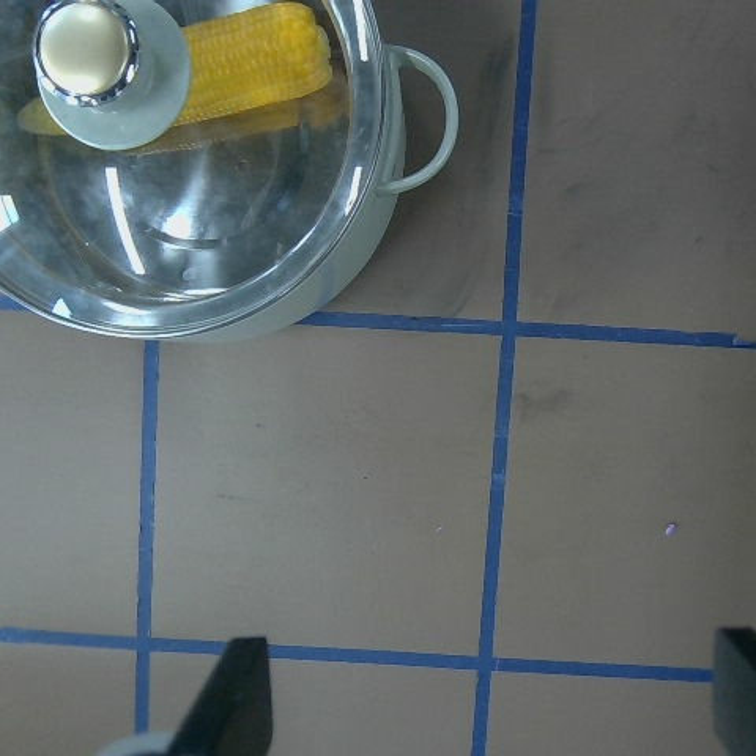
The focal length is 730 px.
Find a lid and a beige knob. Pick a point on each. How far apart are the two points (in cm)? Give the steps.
Lid: at (178, 235), depth ≈ 40.1 cm
Beige knob: at (84, 51), depth ≈ 28.2 cm
Offset in the image plane ≈ 5.0 cm
Depth offset = 40.1 - 28.2 = 11.9 cm
Distance = √(offset in the image plane² + depth offset²) = √(5.0² + 11.9²) = 12.9 cm
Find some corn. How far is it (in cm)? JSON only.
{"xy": [262, 55], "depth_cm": 38.2}
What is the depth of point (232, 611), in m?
0.512
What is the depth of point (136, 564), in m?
0.510
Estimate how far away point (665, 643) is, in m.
0.511
